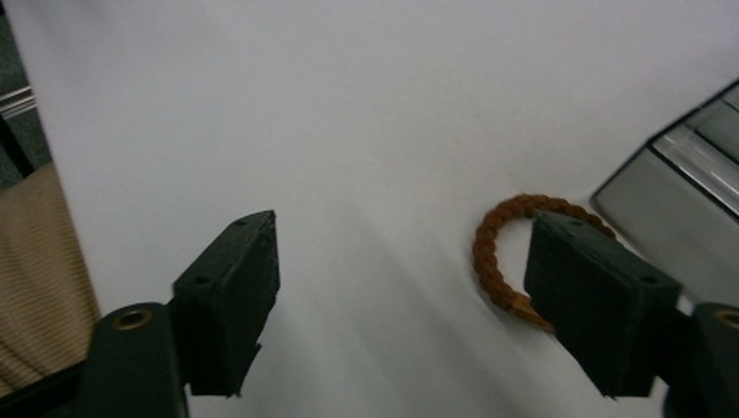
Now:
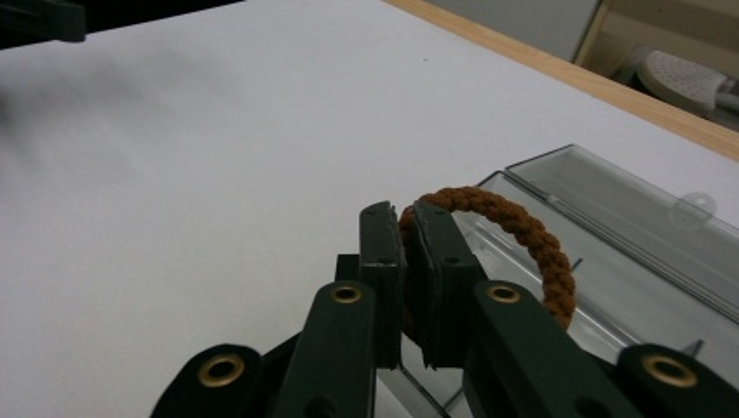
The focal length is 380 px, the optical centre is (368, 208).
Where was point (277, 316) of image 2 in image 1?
[497, 183]
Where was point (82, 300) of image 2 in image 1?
[255, 145]
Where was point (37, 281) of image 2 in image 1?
[200, 119]
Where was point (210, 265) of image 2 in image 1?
[398, 116]
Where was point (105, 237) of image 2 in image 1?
[264, 74]
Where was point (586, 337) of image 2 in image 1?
out of view
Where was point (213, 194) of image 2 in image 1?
[384, 30]
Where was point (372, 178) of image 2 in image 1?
[590, 21]
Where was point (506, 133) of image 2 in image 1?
out of view
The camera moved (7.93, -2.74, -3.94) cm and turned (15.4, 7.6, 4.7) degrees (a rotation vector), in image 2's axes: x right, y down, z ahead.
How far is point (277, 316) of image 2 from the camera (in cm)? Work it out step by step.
Same point in image 1: (497, 183)
Lens distortion: small
With the camera's turn undone = (497, 183) rotated by (-15.4, -7.6, -4.7) degrees = (446, 277)
Disparity in x = 446 − 277 = 169 px
Pixels from centre = 446 − 368 = 78 px
Depth = (focal length × move right − pixels from centre × move ahead) / disparity = (380 × 7.93 − 78 × (-3.94)) / 169 = (3013.4 − (-307.32)) / 169 = 3320.72 / 169 = 19.6 cm
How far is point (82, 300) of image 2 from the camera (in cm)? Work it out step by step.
Same point in image 1: (255, 145)
Lens distortion: small
With the camera's turn undone = (255, 145) rotated by (-15.4, -7.6, -4.7) degrees = (197, 259)
Disparity in x = 197 − 82 = 115 px
Pixels from centre = 197 − 368 = -171 px
Depth = (focal length × move right − pixels from centre × move ahead) / disparity = (380 × 7.93 − (-171) × (-3.94)) / 115 = (3013.4 − 673.74) / 115 = 2339.66 / 115 = 20.3 cm
